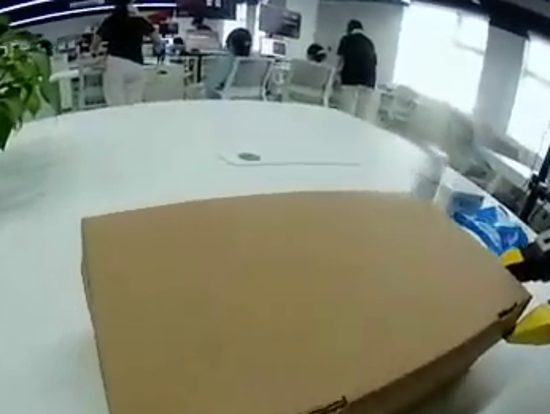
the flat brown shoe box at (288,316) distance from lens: 13.2 centimeters
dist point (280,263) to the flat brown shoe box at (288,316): 3.5 centimeters
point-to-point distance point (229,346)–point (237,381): 1.5 centimeters
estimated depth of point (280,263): 16.3 centimeters
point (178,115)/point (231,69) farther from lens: Point (231,69)
